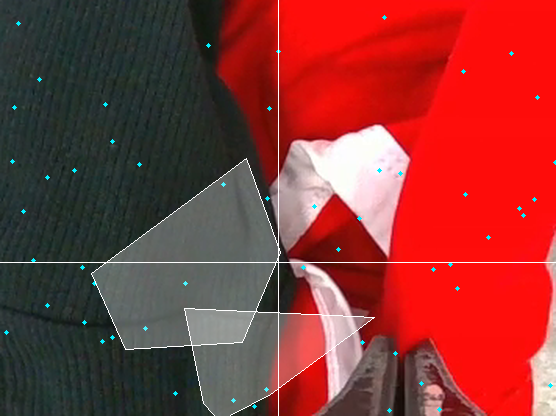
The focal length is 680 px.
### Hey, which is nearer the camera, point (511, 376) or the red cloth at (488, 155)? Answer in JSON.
{"result": "red cloth at (488, 155)"}

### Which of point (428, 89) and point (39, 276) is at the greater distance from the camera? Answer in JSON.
{"result": "point (428, 89)"}

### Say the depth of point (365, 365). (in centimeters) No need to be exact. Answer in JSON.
{"result_cm": 12}

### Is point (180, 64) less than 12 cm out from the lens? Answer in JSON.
{"result": false}

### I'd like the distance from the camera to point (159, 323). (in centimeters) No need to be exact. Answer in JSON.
{"result_cm": 15}

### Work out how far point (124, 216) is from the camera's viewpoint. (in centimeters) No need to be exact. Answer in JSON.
{"result_cm": 15}

